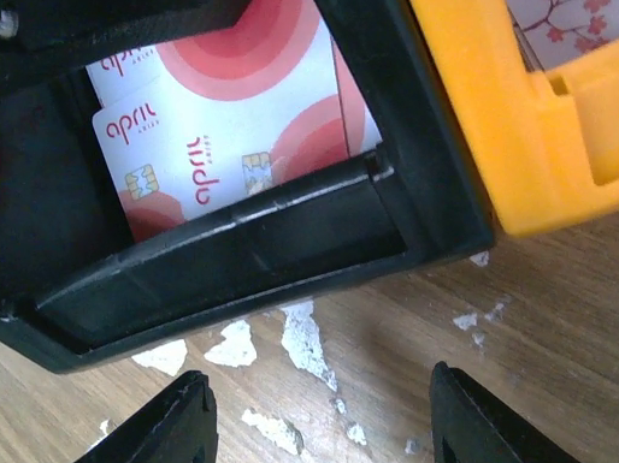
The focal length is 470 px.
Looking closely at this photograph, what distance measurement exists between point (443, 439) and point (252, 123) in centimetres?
9.2

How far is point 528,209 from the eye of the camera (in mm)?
75

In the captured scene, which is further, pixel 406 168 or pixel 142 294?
pixel 142 294

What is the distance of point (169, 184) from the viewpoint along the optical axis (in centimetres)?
14.2

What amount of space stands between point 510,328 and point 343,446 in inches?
2.09

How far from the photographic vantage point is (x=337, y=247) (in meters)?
0.089

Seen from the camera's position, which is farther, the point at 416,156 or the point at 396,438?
the point at 396,438

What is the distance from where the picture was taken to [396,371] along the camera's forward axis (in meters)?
0.119

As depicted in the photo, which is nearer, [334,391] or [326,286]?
[326,286]

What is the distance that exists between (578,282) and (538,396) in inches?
1.08

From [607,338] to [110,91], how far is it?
0.149 metres

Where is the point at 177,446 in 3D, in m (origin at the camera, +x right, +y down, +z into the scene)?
(-0.021, 0.035, 0.076)

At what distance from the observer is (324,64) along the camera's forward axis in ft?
0.399

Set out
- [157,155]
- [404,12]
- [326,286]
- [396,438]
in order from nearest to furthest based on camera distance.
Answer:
[404,12] < [326,286] < [396,438] < [157,155]

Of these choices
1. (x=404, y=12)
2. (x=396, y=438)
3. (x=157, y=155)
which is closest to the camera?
(x=404, y=12)

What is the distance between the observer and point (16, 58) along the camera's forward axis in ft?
0.273

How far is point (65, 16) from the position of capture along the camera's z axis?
0.095 metres

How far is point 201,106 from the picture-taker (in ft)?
0.446

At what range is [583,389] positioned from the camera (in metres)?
0.101

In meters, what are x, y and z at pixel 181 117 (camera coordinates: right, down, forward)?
(-0.037, -0.033, 0.139)

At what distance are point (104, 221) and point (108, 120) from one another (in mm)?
31

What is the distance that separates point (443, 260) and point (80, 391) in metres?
0.144

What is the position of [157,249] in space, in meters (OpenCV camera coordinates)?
(-0.032, 0.004, 0.099)
